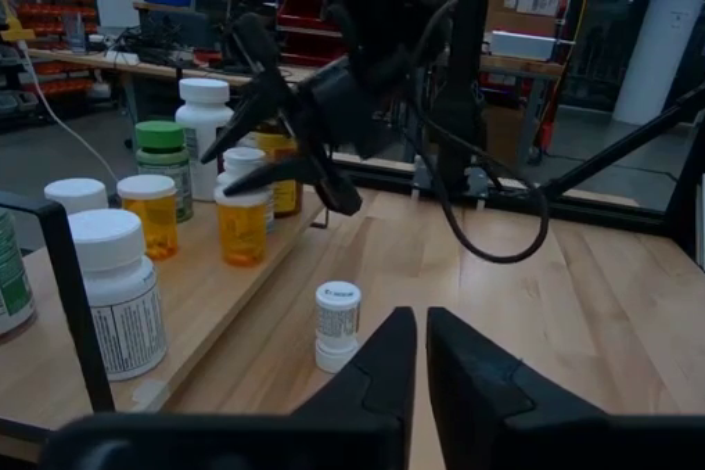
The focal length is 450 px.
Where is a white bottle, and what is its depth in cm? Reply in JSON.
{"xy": [205, 115], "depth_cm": 48.3}
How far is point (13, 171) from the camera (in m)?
2.720
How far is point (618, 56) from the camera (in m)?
4.483
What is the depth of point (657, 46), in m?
4.300
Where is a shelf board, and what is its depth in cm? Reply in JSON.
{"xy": [17, 383], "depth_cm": 26.3}
